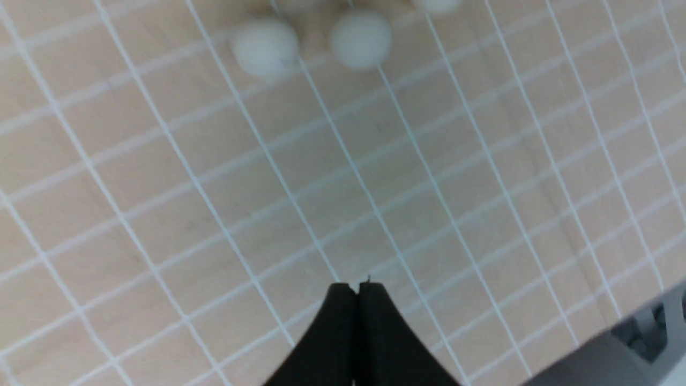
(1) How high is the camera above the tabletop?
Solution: 12.3 inches
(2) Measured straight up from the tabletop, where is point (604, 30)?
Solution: 0.0 inches
